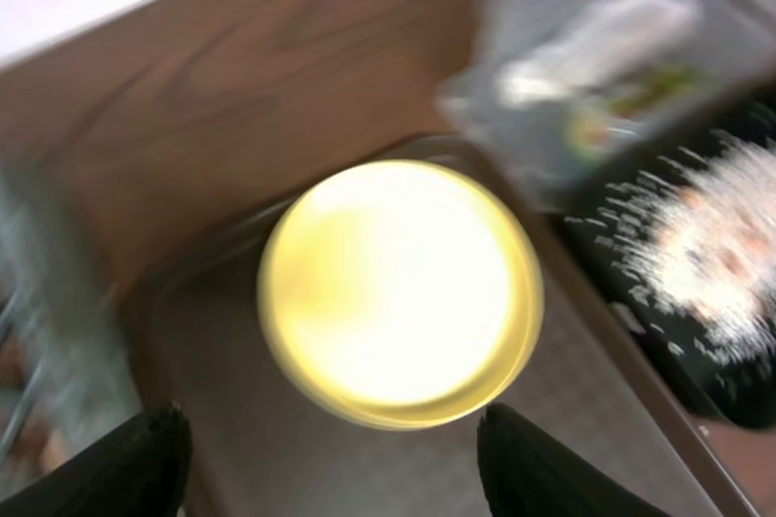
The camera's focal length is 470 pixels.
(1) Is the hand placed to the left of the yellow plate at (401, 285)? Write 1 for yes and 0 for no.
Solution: 1
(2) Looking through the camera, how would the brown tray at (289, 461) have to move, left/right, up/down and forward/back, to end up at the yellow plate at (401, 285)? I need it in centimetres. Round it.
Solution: right: 8, up: 11, forward: 4
